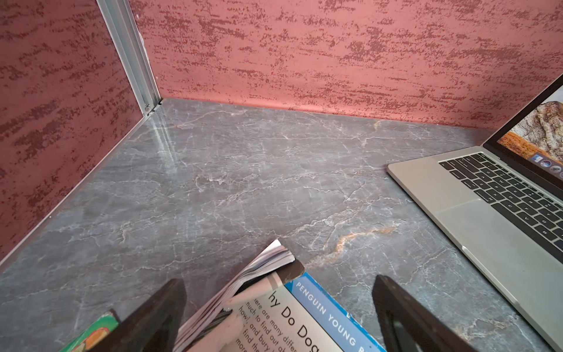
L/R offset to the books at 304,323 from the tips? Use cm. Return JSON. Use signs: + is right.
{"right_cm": 2.0}
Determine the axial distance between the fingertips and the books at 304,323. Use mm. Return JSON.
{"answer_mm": 26}
